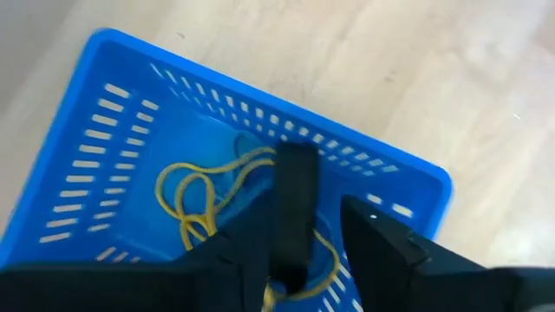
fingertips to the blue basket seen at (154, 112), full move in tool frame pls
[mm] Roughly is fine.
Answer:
left by 79; up by 27; forward by 56
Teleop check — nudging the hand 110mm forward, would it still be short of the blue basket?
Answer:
nope
